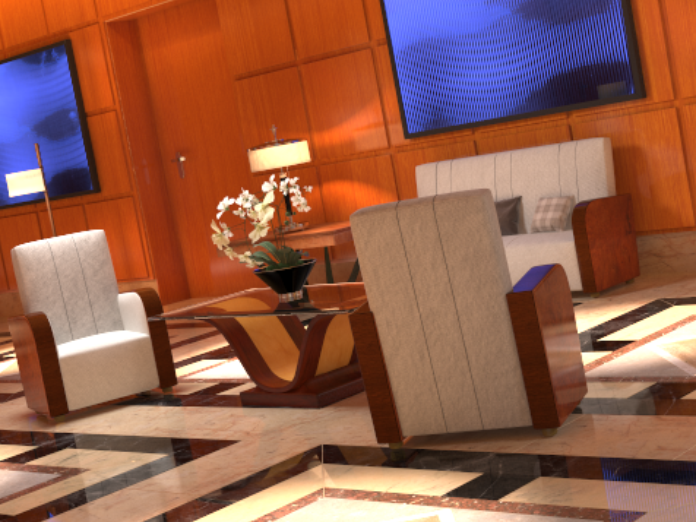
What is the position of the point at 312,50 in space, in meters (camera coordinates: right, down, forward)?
(-0.28, -1.63, 9.99)

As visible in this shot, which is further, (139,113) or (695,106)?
(139,113)

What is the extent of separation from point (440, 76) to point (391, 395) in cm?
455

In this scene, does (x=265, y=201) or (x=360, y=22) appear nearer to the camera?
(x=265, y=201)

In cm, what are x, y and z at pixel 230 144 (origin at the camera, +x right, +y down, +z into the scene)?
(-104, -103, 1139)

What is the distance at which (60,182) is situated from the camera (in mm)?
12510

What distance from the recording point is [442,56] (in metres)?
9.08

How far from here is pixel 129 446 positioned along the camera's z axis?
239 inches

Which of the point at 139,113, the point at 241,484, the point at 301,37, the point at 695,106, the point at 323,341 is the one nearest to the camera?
the point at 241,484

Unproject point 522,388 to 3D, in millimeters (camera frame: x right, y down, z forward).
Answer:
(647, 471, 4805)

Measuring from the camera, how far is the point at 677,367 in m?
5.58

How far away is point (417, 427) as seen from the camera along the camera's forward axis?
5.00m

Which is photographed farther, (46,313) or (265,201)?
(46,313)

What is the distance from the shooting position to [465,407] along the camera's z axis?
16.1 ft

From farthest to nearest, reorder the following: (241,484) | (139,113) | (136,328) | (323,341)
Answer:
(139,113) → (136,328) → (323,341) → (241,484)

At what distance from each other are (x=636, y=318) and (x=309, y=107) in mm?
4000

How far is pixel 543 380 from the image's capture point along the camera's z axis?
4.75m

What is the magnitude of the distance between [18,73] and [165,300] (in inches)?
108

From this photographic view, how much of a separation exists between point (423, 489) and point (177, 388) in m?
3.19

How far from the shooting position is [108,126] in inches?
469

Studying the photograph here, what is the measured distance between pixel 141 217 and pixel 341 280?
2475 mm

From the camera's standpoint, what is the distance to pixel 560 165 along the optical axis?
27.2 feet

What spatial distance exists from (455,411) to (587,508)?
1050mm
